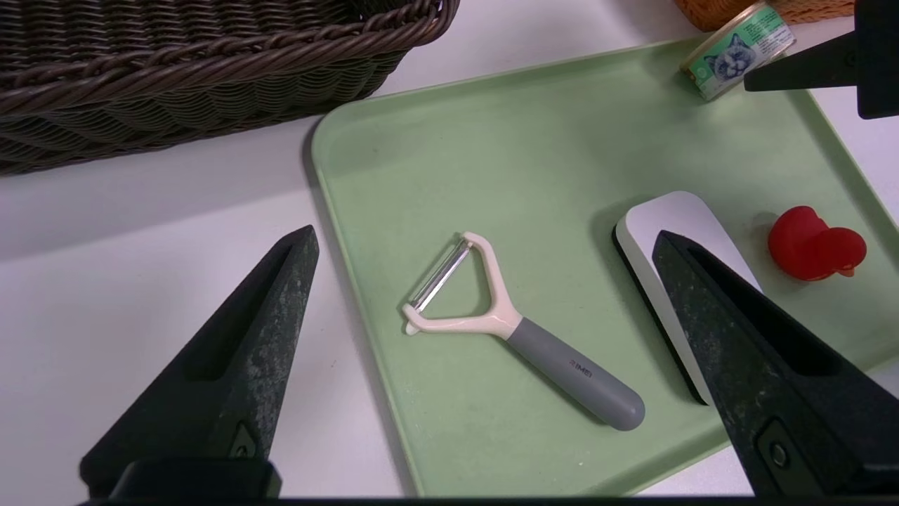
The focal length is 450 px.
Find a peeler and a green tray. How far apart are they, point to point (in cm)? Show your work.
Peeler: at (581, 378), depth ≈ 24.3 cm
Green tray: at (516, 157), depth ≈ 30.4 cm
Offset across the image ≈ 13.5 cm
Depth offset = 30.4 - 24.3 = 6.1 cm
Distance = √(offset across the image² + depth offset²) = √(13.5² + 6.1²) = 14.8 cm
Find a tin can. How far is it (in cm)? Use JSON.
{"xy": [753, 39], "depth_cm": 29.4}
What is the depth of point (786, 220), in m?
0.304
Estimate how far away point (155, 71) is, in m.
0.173
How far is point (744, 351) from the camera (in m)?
0.084
